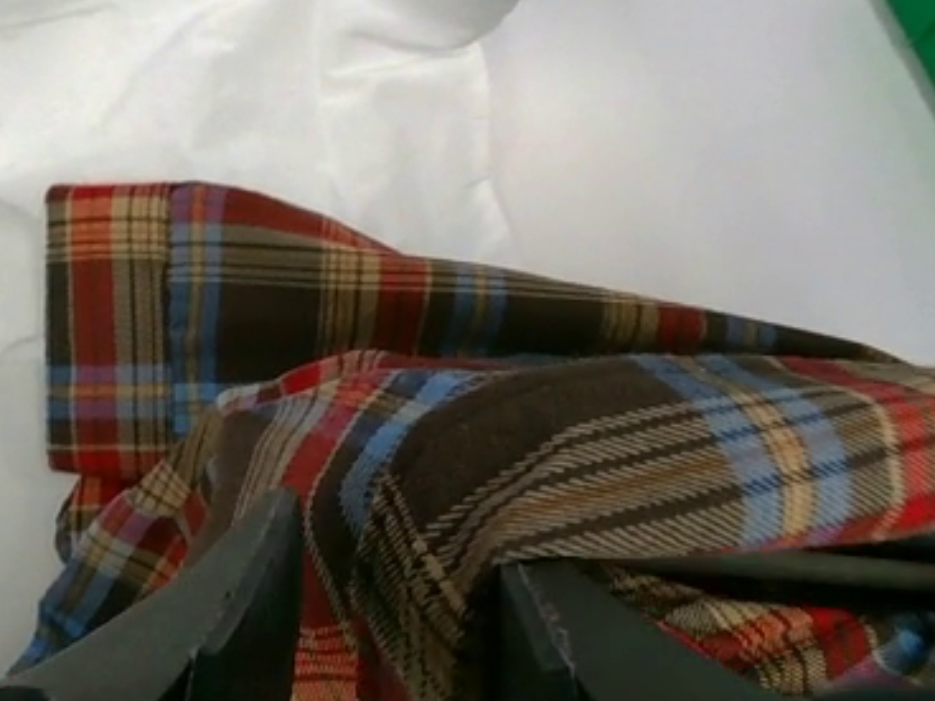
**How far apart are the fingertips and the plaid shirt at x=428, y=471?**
0.7 in

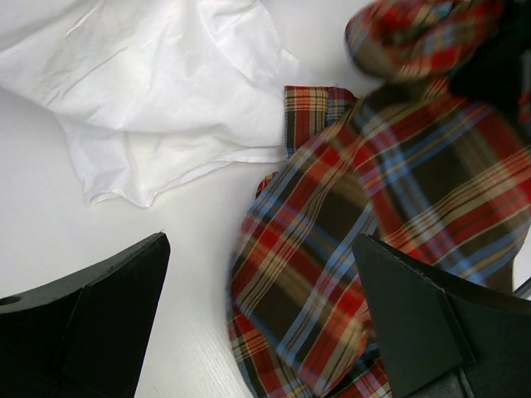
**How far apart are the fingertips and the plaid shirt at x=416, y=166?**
8.6 in

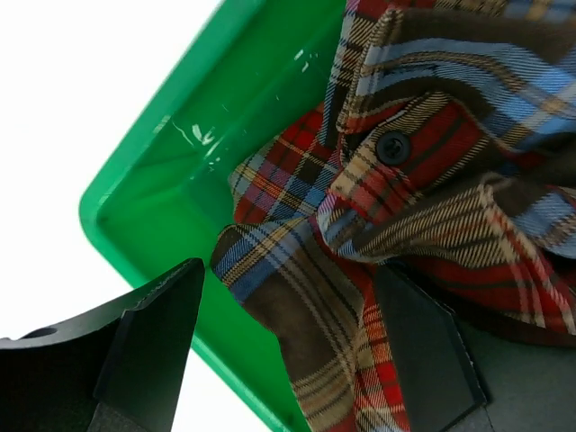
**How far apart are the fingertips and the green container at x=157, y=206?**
3.4 in

